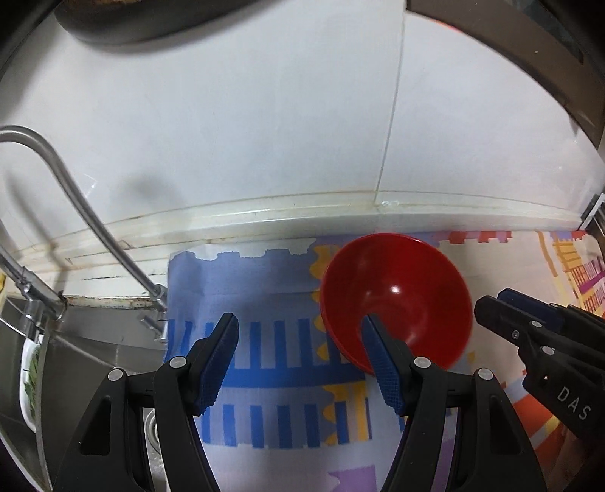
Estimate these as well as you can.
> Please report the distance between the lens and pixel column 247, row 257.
Approx. 23.3 cm.
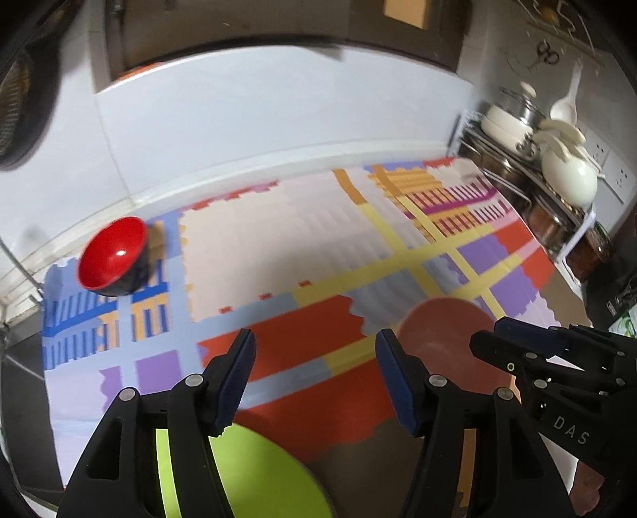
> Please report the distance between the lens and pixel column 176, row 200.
Approx. 33.3 cm.
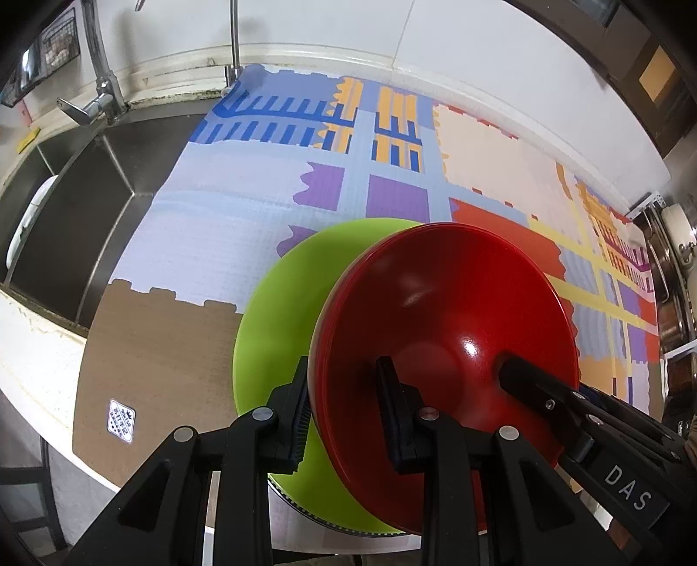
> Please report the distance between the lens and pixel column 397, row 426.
Approx. 7.3 cm.
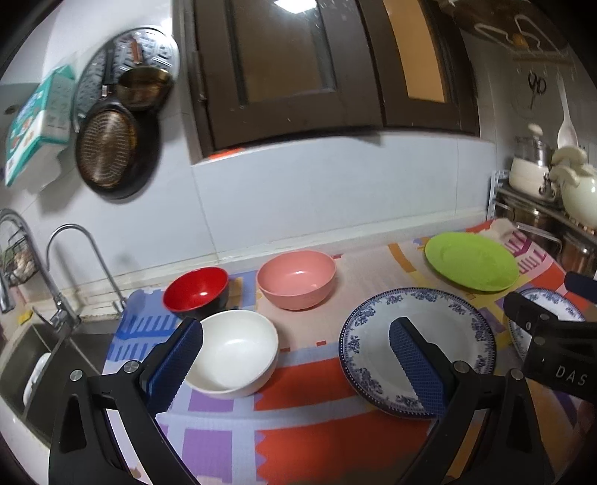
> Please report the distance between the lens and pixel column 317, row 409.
Approx. 20.4 cm.
